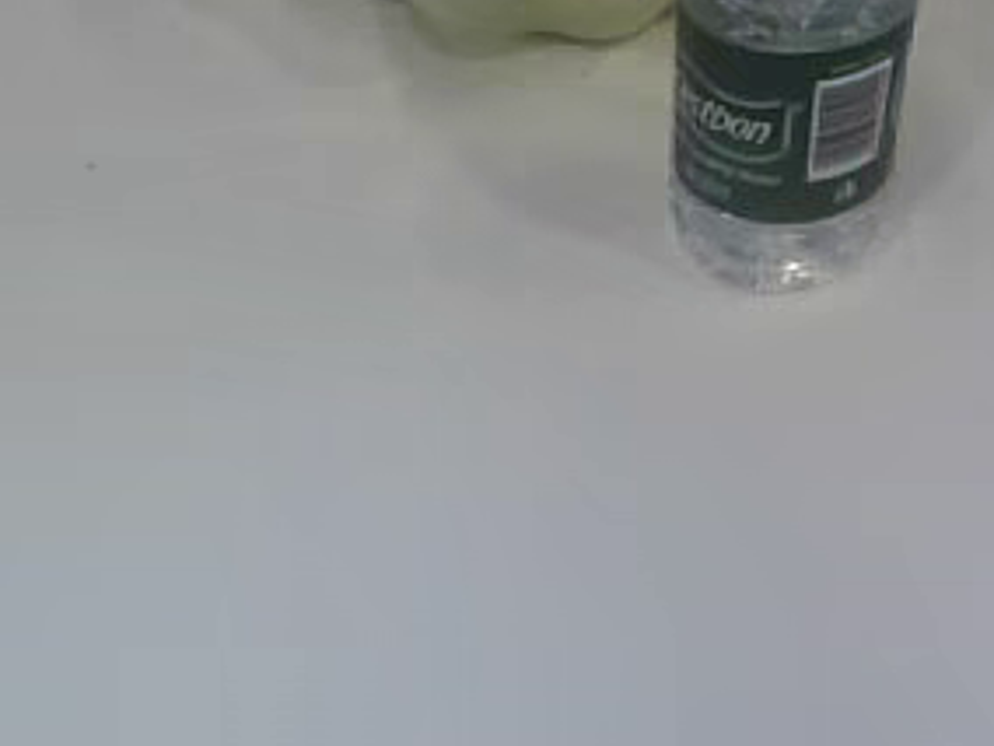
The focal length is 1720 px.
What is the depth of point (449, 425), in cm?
45.6
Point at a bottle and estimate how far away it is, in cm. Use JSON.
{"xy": [799, 15], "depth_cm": 40.2}
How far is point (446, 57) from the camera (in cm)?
55.4
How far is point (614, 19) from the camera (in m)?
0.529
